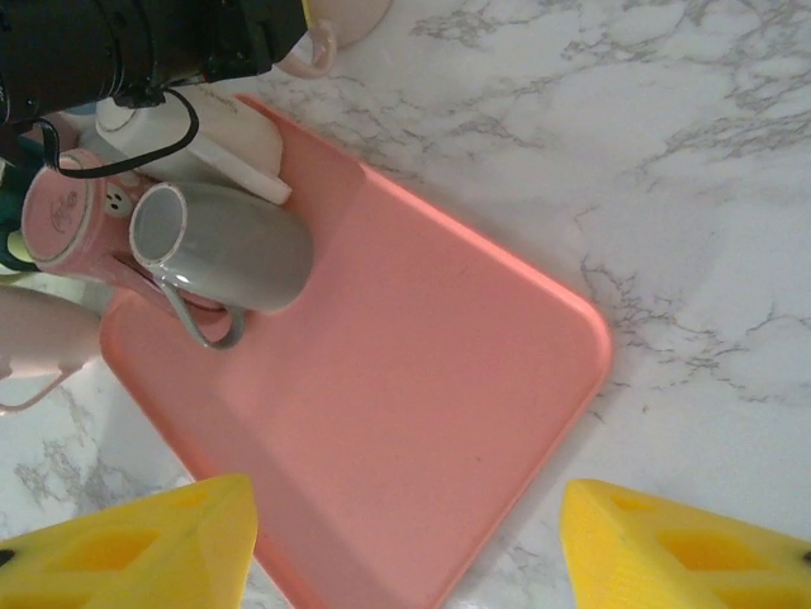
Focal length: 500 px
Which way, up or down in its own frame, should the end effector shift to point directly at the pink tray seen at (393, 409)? down
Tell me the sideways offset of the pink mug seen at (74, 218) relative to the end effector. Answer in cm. 21.7 to the left
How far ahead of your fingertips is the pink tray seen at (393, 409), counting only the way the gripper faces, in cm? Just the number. 19.7
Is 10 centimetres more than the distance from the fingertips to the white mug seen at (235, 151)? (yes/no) no
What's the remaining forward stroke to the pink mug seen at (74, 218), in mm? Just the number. 243
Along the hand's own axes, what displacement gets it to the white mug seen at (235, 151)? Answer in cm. 12.3 to the left, 2.7 up, 29.0 forward
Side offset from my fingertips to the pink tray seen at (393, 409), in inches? 0.4 to the left
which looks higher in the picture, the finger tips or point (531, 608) the finger tips
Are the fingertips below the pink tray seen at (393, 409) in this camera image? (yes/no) yes
